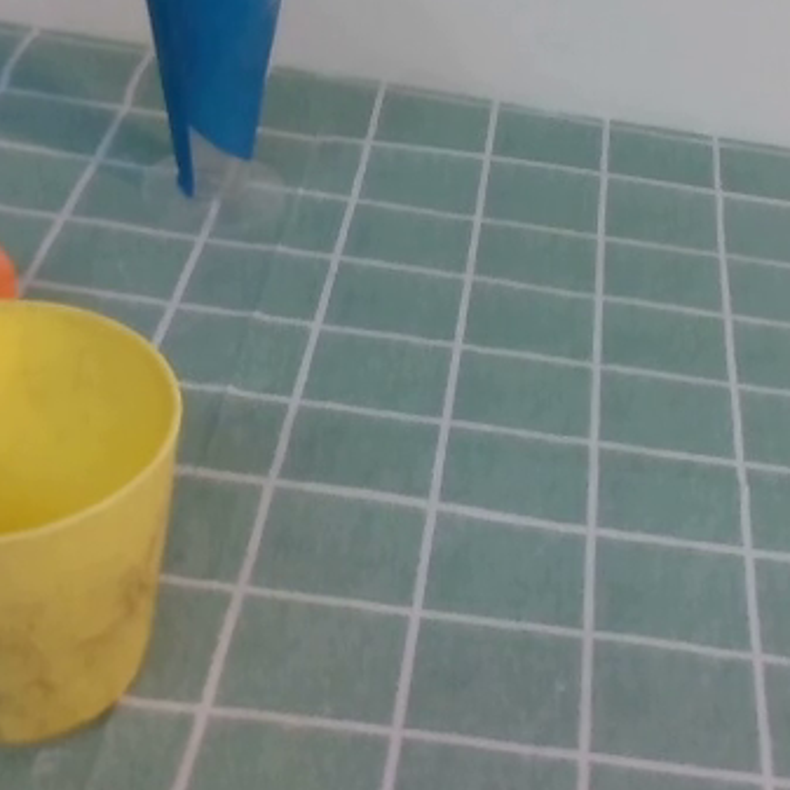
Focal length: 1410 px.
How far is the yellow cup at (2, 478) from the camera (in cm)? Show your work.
Actual size ≈ 9.3 cm
Endpoints: (2, 296), (2, 744)
Size in the image = 744 − 296 = 448 px
Depth = focal length × actual size / size in the image = 1410 × 9.3 / 448 = 29.3 cm
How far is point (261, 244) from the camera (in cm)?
43.9
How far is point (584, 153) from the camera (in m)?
0.511
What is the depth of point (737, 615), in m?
0.362
